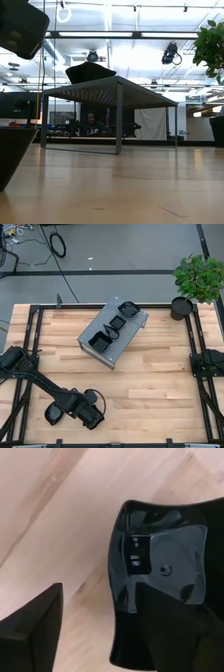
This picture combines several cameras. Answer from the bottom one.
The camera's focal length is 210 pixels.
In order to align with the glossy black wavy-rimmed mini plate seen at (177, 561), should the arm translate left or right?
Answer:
right
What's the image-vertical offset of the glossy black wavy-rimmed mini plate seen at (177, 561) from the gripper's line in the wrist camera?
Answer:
up 20 millimetres
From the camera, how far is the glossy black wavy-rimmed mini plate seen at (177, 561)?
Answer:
around 98 millimetres
